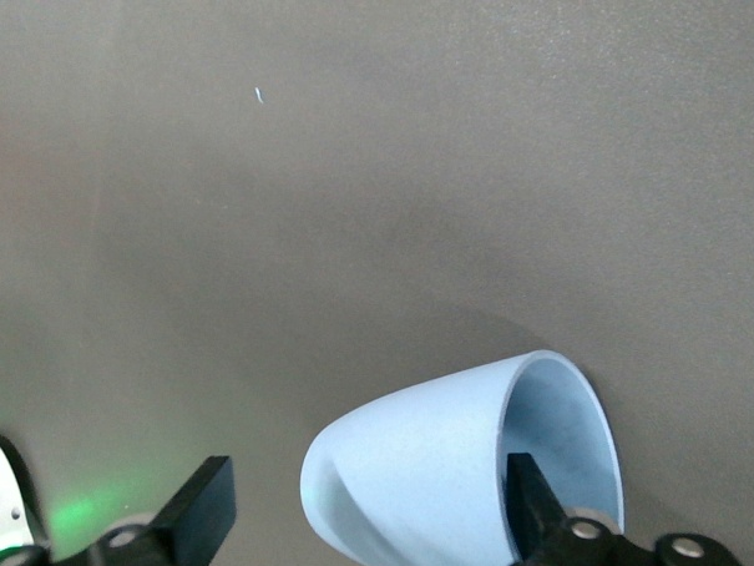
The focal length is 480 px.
Left/right offset of the light-blue cup at pixel (436, 499) with respect to the end effector?
[a] right: 2.0 cm [b] left: 2.0 cm
a
